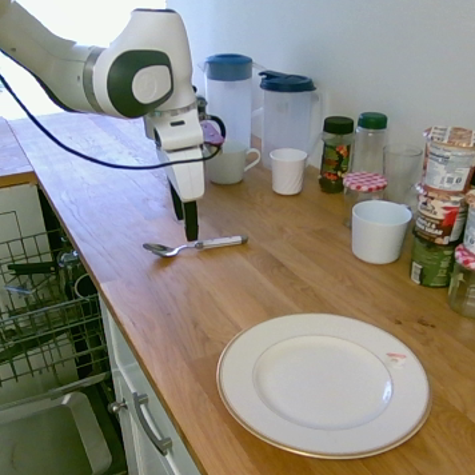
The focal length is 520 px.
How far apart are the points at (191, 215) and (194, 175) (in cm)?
9.4
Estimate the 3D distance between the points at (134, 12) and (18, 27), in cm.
15.0
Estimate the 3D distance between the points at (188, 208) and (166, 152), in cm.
10.7
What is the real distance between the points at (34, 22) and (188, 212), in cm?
33.3
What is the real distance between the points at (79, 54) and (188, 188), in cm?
22.8
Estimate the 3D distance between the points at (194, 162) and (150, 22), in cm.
19.0
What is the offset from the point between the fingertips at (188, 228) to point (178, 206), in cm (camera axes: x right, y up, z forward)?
-2.1, 4.3, 1.4
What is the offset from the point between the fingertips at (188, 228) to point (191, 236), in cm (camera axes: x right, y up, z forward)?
0.9, -1.9, -4.5
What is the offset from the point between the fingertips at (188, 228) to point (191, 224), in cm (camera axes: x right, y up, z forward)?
1.1, -0.1, -6.2
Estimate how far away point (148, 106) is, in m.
0.690
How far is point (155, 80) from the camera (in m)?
0.686
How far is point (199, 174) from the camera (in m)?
0.763
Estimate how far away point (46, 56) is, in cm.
69.0
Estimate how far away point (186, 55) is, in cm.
73.3
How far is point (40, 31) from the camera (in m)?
0.671
